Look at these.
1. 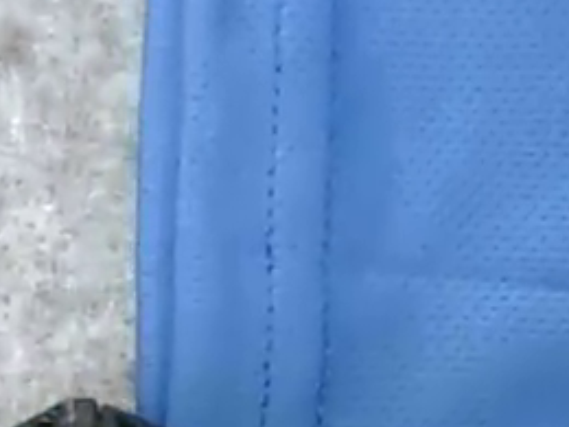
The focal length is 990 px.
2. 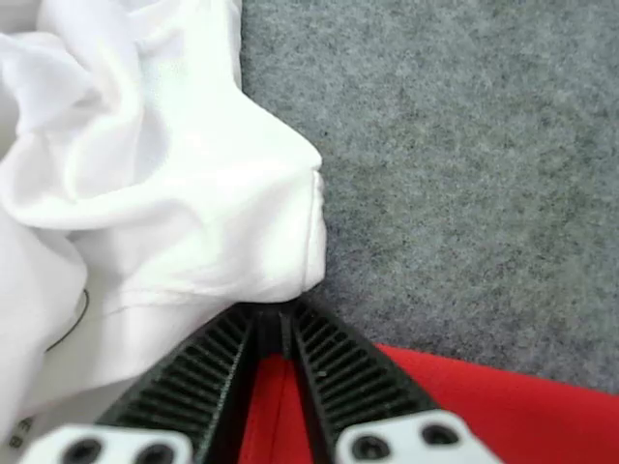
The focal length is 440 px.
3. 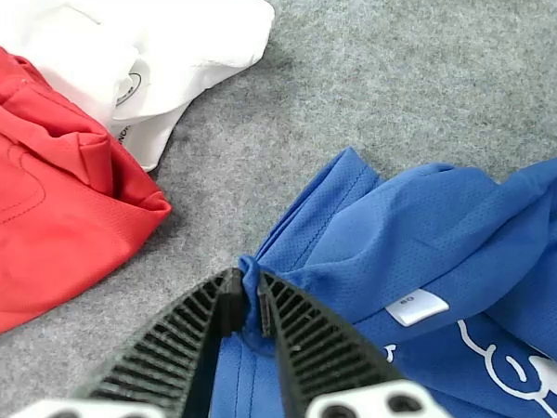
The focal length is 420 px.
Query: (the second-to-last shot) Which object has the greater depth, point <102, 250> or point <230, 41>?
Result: point <230, 41>
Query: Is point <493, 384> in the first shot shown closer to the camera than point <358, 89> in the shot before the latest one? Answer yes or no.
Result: yes
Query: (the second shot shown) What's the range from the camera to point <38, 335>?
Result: 98 mm
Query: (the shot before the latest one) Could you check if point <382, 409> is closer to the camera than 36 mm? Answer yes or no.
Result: no
